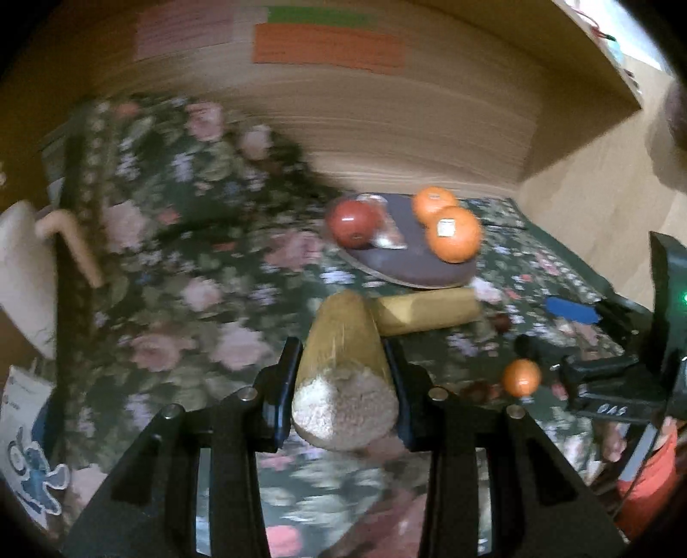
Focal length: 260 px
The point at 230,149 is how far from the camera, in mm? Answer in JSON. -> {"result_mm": 230}
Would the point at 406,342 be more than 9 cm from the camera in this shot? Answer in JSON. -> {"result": true}
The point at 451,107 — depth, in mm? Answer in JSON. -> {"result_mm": 328}
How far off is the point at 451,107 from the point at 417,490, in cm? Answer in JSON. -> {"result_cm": 47}
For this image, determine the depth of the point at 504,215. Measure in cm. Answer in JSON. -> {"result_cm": 42}
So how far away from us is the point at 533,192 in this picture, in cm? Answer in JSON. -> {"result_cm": 41}
